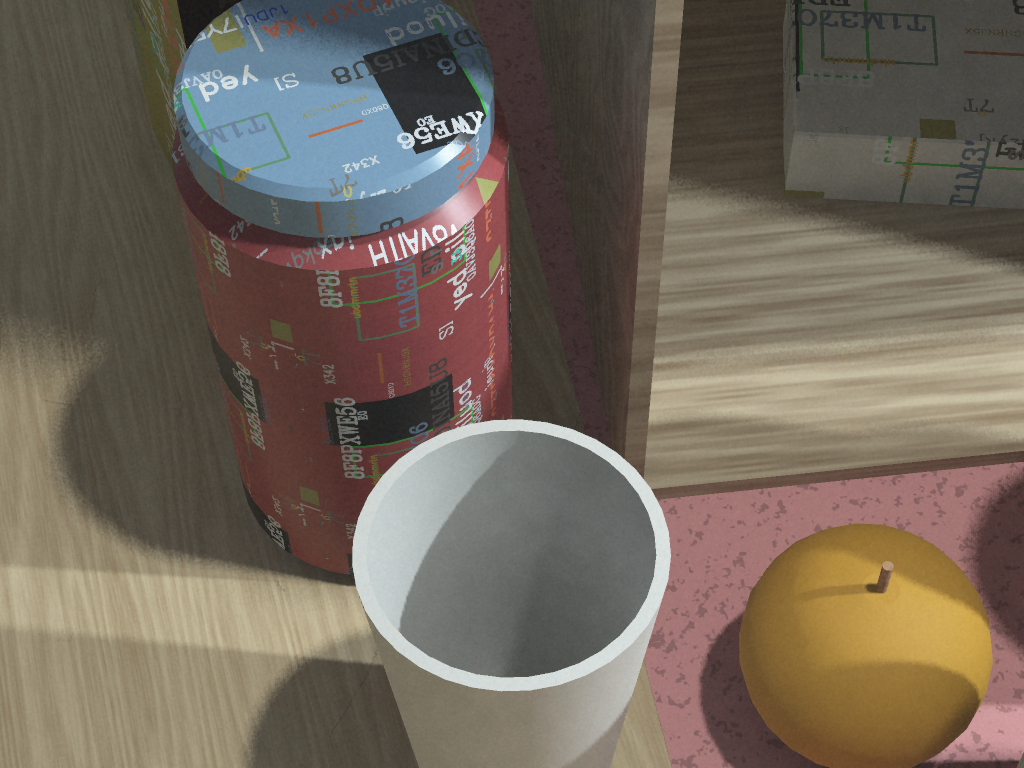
Prompt: Along the viewing direction, how far away is the cup located at (x=512, y=593)?
A: 23.5cm
B: 44.8cm
Response: B

Prompt: How far apart are the point at (x=262, y=429) and the jar located at (x=345, y=245) in real space, point to point?
A: 7.6cm
B: 1.8cm
C: 3.7cm
Response: A

Prompt: What is the distance between the point at (x=231, y=260) and the cup located at (x=512, y=593), measured point to point?
A: 15.2cm
B: 10.7cm
Response: B

Prompt: What's the depth of the point at (x=171, y=653) in this frame?
A: 82.7cm
B: 48.6cm
Response: B

Prompt: Need the closer of the jar located at (x=345, y=245) and the point at (x=693, y=30) to the camera.
A: the jar located at (x=345, y=245)
B: the point at (x=693, y=30)
Response: A

Prompt: How far into the scene is the point at (x=268, y=230), counting from the camera?
A: 63.8cm
B: 167.1cm
C: 103.3cm
D: 39.5cm
Response: D

Prompt: distance from camera to the point at (x=231, y=260)?
A: 134.3cm
B: 245.4cm
C: 40.2cm
D: 73.5cm
Response: C

Prompt: Next, the distance between the point at (x=268, y=230) and the point at (x=693, y=30).
A: 14.6cm
B: 8.2cm
C: 4.6cm
D: 26.2cm
Response: D

